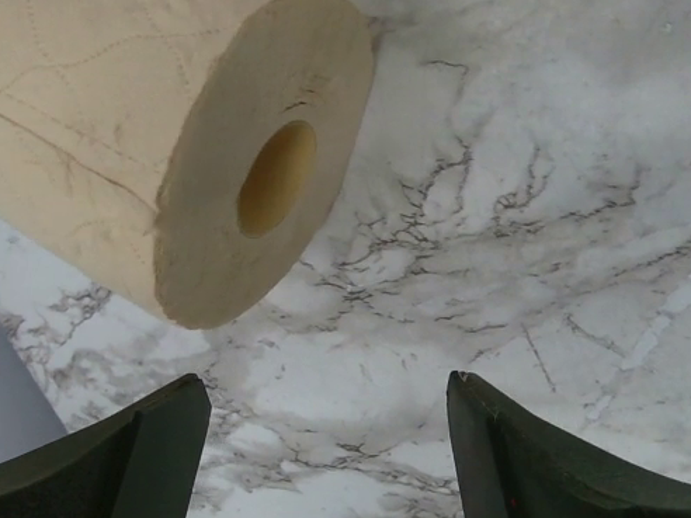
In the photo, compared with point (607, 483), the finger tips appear higher.
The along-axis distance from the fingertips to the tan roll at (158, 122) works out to 3.2 cm.
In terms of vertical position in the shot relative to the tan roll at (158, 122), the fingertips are further down.
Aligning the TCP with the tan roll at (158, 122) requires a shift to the left.
